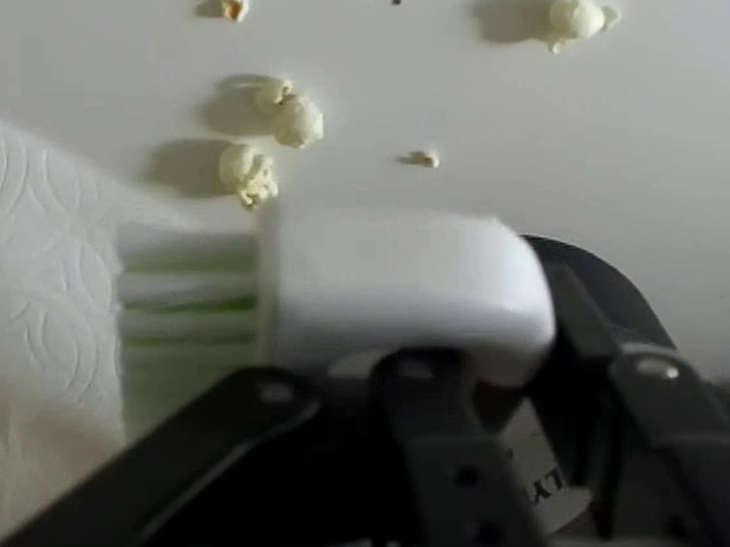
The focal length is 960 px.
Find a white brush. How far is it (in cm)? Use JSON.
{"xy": [353, 282], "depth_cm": 13.5}
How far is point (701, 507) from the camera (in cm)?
9.3
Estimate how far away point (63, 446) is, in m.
0.38
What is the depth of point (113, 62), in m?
0.30
